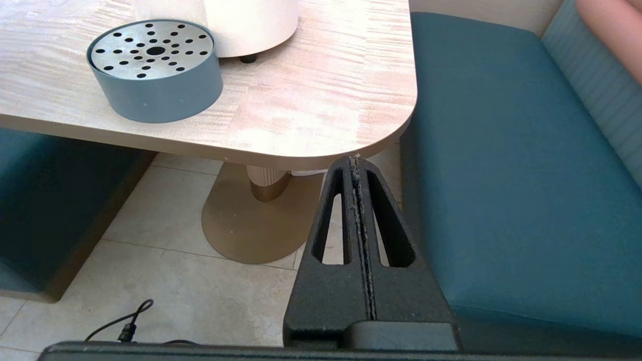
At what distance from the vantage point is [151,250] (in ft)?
3.33

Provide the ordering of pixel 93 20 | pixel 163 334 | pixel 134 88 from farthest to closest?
1. pixel 163 334
2. pixel 93 20
3. pixel 134 88

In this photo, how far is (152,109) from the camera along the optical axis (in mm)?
310

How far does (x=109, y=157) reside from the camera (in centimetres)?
96.8

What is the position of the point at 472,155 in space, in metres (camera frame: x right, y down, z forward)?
(0.360, -0.058, 0.753)

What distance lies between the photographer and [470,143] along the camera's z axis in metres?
0.78

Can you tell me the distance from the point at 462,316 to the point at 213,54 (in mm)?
577

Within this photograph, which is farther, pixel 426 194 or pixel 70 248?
pixel 70 248

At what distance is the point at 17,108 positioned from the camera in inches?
13.00

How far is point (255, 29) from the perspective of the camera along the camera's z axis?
1.236ft

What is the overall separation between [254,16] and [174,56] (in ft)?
0.35

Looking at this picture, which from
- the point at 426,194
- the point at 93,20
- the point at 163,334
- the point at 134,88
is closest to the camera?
the point at 134,88

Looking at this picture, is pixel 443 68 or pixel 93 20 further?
pixel 443 68

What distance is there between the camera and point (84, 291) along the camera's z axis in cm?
92.6

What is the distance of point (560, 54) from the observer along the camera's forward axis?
1061 mm

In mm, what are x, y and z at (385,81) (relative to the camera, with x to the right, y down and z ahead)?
(82, -122, 400)

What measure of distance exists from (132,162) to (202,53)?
36.27 inches

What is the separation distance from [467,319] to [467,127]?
1.531 feet

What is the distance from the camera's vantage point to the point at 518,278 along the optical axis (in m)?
0.57

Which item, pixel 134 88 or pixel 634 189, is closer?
pixel 134 88

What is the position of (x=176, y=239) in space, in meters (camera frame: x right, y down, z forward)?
(-0.464, 0.195, 1.048)

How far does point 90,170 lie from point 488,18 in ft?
4.88

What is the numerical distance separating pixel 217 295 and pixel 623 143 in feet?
3.78
